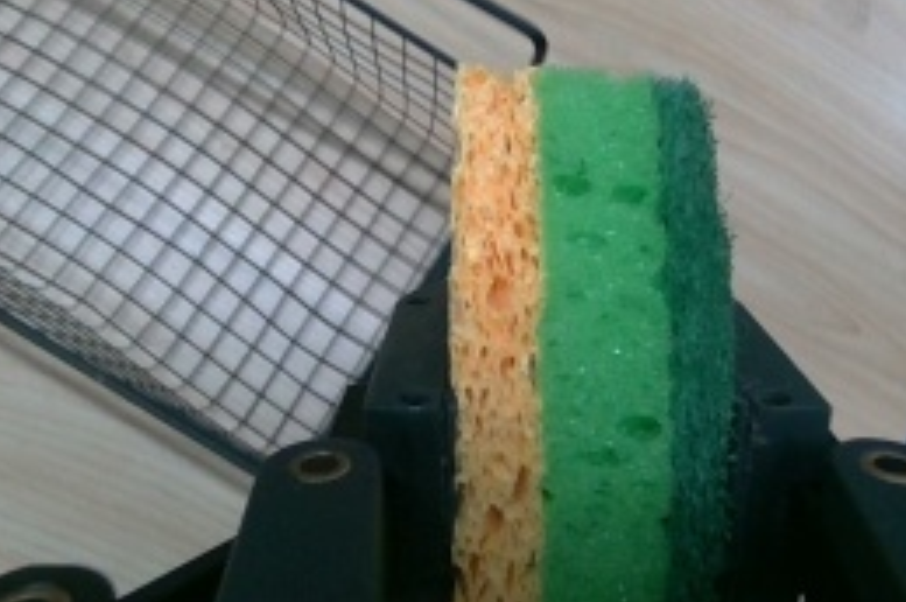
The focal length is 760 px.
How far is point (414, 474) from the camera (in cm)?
7.4
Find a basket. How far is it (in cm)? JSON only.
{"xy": [148, 162], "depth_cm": 30.2}
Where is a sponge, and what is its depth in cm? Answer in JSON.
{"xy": [589, 285], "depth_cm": 7.4}
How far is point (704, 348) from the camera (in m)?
0.07
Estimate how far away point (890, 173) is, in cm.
35.3
